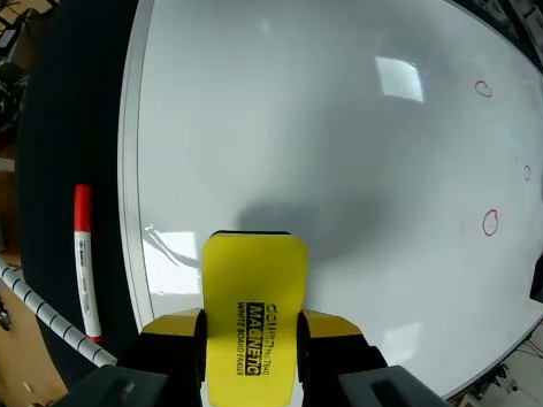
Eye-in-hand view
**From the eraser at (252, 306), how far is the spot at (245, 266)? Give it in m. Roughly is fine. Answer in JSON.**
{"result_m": 0.02}

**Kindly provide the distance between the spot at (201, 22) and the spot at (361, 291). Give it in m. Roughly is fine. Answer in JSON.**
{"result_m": 0.26}

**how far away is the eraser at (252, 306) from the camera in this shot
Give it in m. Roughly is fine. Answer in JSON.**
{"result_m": 0.10}

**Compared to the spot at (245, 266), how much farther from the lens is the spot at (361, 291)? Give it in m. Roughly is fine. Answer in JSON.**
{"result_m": 0.08}

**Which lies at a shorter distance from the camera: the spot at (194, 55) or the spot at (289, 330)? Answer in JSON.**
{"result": "spot at (289, 330)"}

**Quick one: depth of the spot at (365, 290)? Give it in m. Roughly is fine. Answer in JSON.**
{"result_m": 0.17}

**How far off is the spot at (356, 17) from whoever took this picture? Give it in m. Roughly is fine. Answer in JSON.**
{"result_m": 0.17}

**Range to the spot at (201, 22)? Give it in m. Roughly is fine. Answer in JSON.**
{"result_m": 0.16}

